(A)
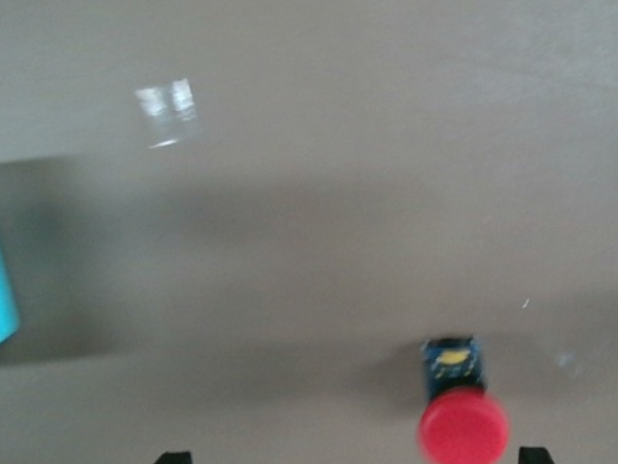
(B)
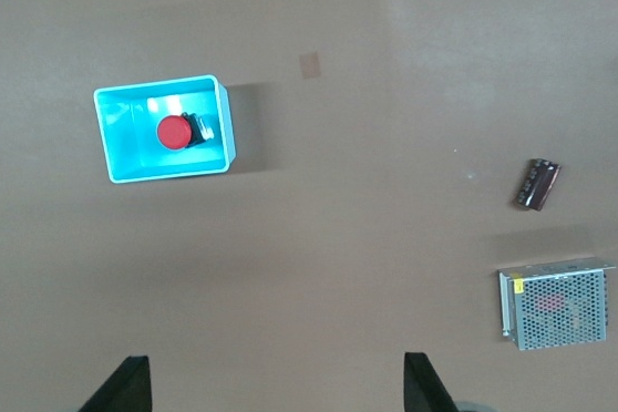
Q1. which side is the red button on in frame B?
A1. left

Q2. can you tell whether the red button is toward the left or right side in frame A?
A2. right

